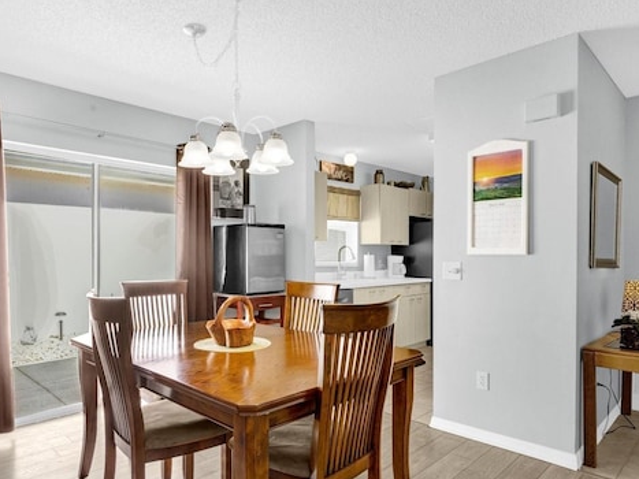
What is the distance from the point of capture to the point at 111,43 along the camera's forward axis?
2.59m

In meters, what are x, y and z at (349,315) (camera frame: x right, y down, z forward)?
(0.10, 0.26, 1.54)

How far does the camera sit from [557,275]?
8.99 ft

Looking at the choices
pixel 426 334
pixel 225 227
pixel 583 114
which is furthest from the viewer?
pixel 426 334

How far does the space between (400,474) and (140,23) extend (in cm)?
260

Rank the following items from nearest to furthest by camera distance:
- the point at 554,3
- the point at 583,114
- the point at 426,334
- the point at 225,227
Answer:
the point at 554,3, the point at 583,114, the point at 225,227, the point at 426,334

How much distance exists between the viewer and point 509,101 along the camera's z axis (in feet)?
9.75

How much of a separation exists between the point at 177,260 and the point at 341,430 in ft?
8.76

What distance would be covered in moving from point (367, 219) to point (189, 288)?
2810mm

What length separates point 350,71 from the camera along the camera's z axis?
3134 millimetres

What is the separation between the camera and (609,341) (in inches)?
117

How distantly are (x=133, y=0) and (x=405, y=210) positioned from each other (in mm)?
4682

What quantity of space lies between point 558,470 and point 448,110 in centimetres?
233

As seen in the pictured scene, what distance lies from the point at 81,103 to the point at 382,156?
3.60 metres

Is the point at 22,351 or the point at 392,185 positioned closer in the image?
the point at 22,351

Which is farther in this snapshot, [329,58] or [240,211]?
[240,211]

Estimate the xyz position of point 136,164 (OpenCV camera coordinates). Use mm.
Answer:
(-1575, -637, 3776)

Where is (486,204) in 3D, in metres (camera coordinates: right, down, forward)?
(1.07, -0.22, 3.02)

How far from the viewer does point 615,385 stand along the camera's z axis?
355 cm

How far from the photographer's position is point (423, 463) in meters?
2.65

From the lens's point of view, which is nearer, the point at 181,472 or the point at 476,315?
the point at 181,472

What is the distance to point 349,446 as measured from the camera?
1.66m

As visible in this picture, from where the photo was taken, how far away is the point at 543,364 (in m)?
2.78
